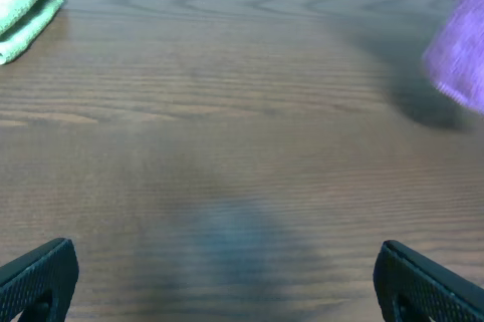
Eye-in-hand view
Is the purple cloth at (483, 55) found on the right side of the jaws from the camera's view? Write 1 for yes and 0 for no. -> 1
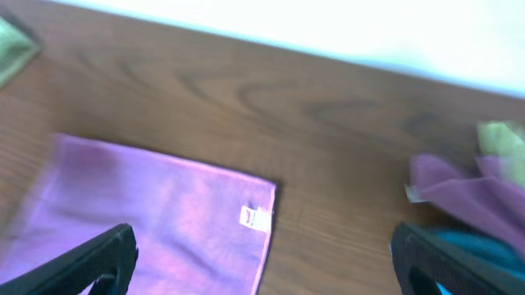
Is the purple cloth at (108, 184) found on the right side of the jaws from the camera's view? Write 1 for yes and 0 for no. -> 0
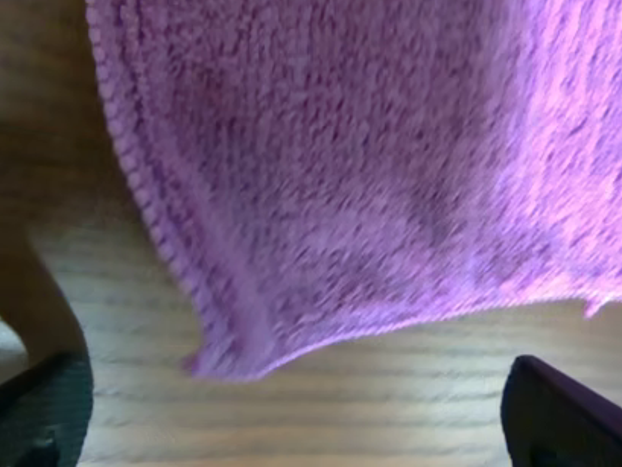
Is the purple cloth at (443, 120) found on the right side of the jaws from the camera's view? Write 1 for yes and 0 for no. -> 1
